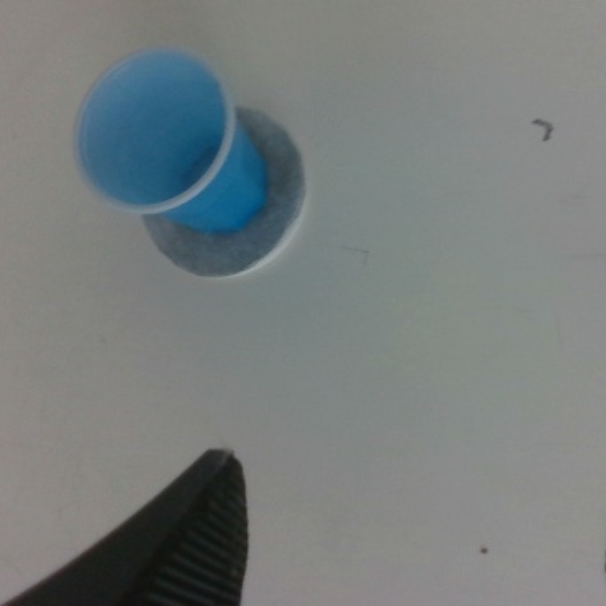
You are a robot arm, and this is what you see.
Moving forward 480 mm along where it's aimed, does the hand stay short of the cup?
No

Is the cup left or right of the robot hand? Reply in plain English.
It's left for the cup.

